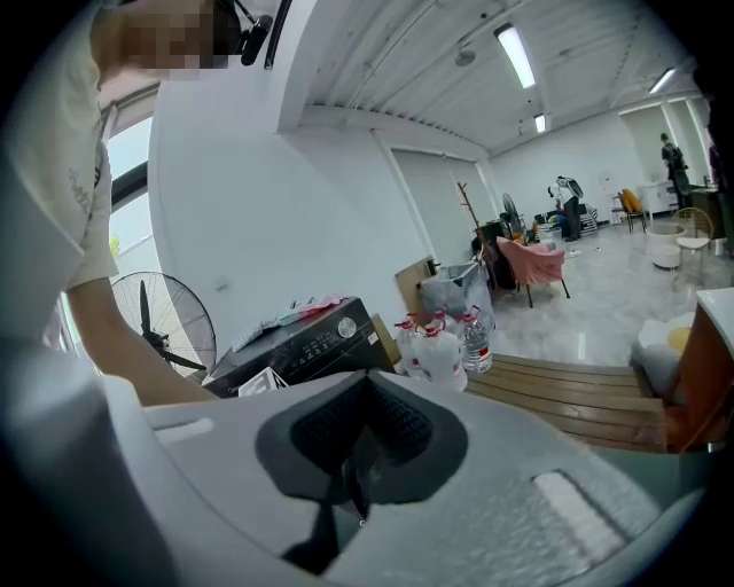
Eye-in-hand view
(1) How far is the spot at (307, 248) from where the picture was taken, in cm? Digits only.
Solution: 124.6
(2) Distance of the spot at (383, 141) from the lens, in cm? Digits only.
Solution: 169.1
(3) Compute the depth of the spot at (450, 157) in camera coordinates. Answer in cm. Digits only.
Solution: 281.8
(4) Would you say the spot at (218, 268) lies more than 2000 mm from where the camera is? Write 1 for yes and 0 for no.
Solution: 0
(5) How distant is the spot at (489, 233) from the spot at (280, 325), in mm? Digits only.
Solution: 2739
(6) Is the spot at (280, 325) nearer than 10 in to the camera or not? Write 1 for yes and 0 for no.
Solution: 0
